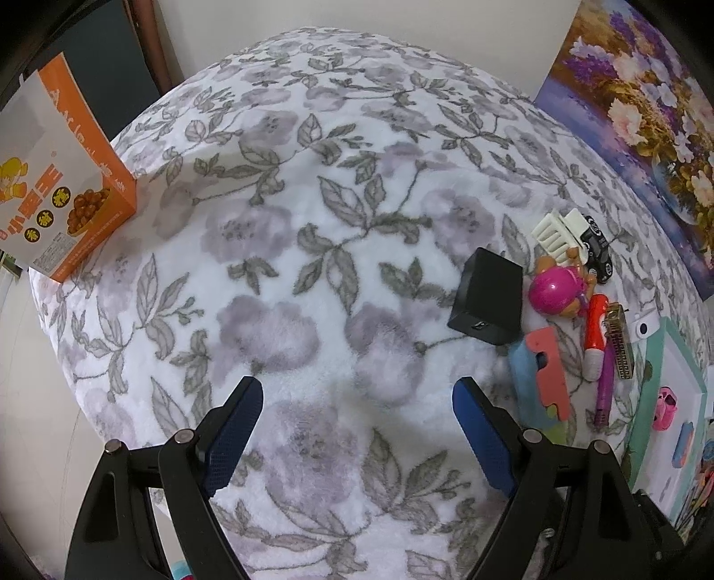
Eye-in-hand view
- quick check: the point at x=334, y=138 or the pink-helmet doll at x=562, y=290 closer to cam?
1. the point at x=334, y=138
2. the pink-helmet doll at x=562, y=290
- 2
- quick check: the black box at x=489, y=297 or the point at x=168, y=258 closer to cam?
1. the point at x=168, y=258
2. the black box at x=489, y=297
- 2
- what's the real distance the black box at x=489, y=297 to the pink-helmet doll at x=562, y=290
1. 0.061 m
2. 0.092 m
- 1
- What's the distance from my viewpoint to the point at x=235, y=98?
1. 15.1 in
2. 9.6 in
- 2
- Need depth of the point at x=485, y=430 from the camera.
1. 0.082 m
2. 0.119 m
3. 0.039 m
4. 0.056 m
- 1
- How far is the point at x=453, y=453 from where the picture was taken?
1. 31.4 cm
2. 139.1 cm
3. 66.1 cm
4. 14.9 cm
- 4
